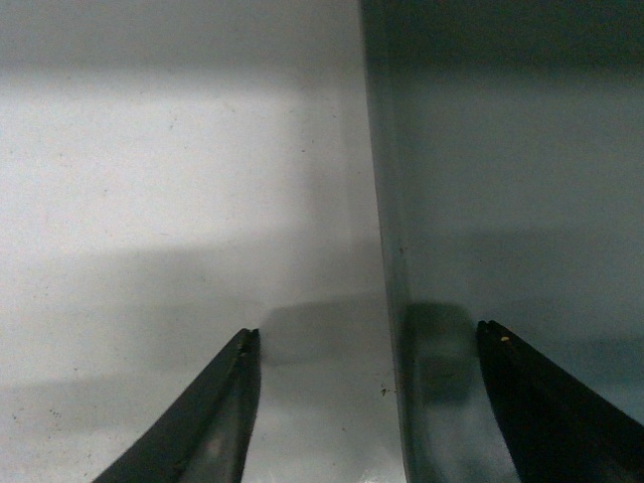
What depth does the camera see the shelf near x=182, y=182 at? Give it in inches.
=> Roughly 4.4 inches.
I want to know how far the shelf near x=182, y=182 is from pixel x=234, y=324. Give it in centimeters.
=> About 4.2 centimeters apart.
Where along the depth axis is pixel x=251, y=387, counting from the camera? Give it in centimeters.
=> Roughly 9.0 centimeters from the viewpoint.
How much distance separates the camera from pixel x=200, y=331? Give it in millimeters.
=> It's about 107 millimeters away.
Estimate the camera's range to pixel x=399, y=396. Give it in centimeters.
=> 10.3 centimeters, roughly.
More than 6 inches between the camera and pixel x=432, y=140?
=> No.
